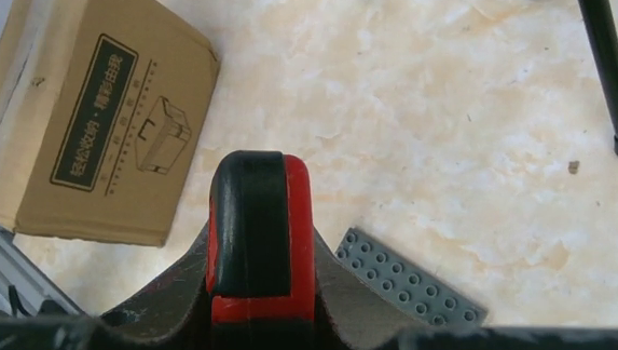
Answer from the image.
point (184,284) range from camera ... 9.0 cm
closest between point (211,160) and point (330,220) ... Point (330,220)
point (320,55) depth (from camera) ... 48.7 cm
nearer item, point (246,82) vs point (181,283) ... Point (181,283)
